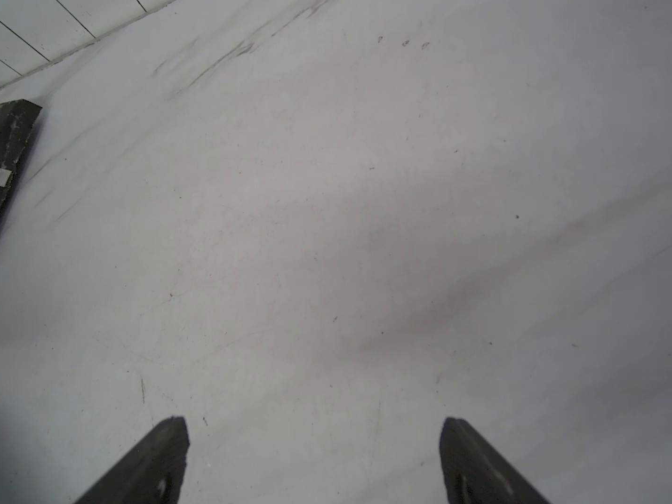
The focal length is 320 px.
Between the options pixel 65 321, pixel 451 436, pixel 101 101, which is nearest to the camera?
pixel 451 436

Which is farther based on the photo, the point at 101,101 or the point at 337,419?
the point at 101,101

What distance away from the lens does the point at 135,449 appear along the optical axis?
0.075 metres

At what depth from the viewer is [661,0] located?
178 millimetres

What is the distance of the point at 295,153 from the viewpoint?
0.213 metres

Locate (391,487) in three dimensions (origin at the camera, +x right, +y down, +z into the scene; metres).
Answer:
(0.025, 0.102, 0.148)

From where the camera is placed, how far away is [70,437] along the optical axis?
0.199 metres

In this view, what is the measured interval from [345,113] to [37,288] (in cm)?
28.4

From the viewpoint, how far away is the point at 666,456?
130mm

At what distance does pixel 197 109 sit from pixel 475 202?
0.218 meters

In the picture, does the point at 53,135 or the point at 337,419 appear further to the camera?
the point at 53,135

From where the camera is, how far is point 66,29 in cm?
35.1

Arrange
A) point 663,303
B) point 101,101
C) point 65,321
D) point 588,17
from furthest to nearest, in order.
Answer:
point 101,101
point 65,321
point 588,17
point 663,303

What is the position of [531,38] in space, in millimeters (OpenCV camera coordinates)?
(111, -114, 191)

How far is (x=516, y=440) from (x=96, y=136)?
0.373 metres

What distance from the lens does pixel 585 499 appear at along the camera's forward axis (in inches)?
5.20

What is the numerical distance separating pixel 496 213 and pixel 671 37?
0.381 ft

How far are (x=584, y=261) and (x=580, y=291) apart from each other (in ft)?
0.044

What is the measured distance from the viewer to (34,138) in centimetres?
30.6

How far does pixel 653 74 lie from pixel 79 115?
42.9 cm

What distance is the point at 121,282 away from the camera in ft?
0.734

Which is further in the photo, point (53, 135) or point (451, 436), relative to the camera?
point (53, 135)

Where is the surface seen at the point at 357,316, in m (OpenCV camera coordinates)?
(0.011, 0.033, 0.172)
